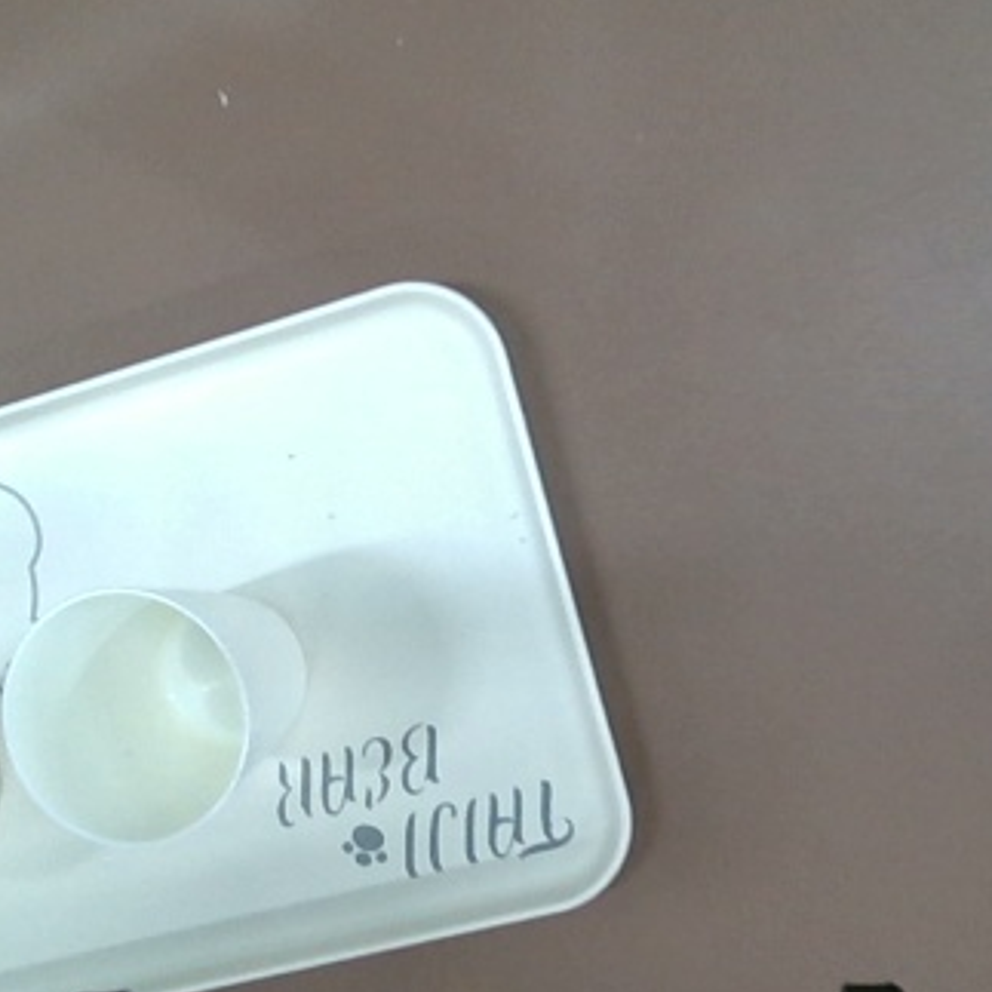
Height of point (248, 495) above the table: 0.0 inches
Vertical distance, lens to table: 16.0 inches
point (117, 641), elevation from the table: 1.7 inches
